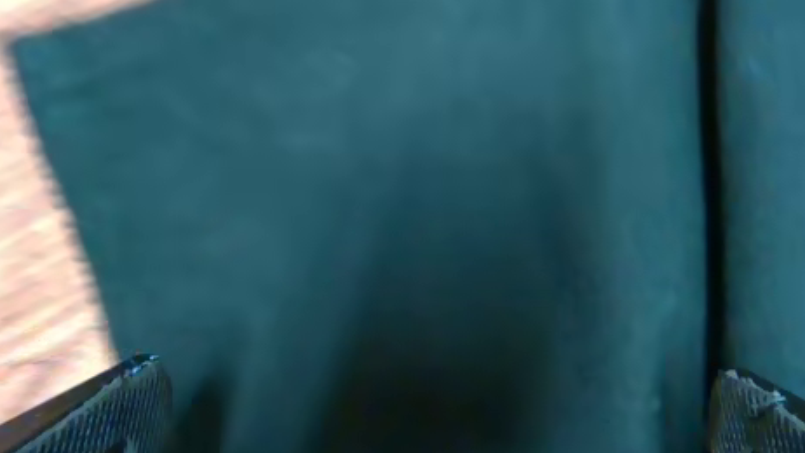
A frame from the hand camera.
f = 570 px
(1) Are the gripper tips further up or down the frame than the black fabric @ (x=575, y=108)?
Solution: In the frame, the gripper tips appear further down.
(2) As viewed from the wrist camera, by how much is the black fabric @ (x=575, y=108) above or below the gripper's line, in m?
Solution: You need 0.029 m up.
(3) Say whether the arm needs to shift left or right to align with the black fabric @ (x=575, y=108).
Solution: Looks like right.
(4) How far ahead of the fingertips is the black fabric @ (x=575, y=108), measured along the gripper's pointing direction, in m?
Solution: Around 0.062 m forward.
